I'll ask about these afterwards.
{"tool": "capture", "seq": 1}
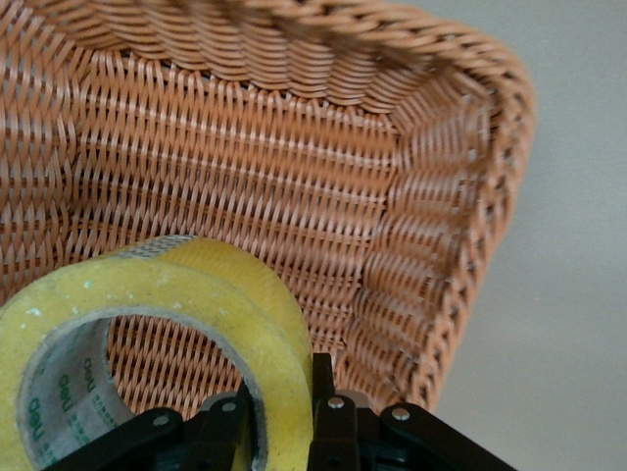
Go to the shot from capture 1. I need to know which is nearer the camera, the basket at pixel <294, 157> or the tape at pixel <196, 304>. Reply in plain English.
Of the basket at pixel <294, 157> and the tape at pixel <196, 304>, the shallower in depth is the tape.
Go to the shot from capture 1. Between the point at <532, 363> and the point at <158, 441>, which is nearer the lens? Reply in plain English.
Checking the point at <158, 441> against the point at <532, 363>, the one with less depth is the point at <158, 441>.
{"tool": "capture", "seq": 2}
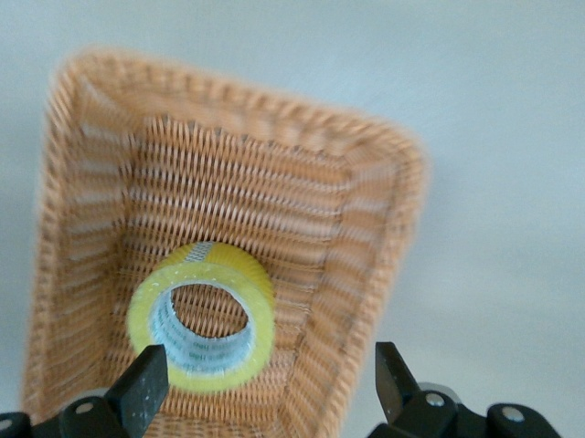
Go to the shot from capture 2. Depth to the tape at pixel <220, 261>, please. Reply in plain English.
The camera sees the tape at pixel <220, 261> at a depth of 253 millimeters.
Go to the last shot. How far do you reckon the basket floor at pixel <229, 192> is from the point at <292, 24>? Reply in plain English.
The straight-line distance between the basket floor at pixel <229, 192> and the point at <292, 24> is 135 millimeters.
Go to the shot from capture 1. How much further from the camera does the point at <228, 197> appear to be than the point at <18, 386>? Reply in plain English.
The camera's distance to the point at <228, 197> is greater than its distance to the point at <18, 386> by 99 millimeters.
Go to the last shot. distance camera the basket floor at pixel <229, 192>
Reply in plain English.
The camera is separated from the basket floor at pixel <229, 192> by 284 millimeters.
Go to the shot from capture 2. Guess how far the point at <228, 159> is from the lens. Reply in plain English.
The image puts the point at <228, 159> at a depth of 278 millimeters.
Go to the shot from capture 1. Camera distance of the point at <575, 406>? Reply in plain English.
Along the camera's viewing axis, the point at <575, 406> is 263 millimeters out.
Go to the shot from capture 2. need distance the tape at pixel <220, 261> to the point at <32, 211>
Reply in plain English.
The segment joining the tape at pixel <220, 261> and the point at <32, 211> has a length of 167 millimeters.
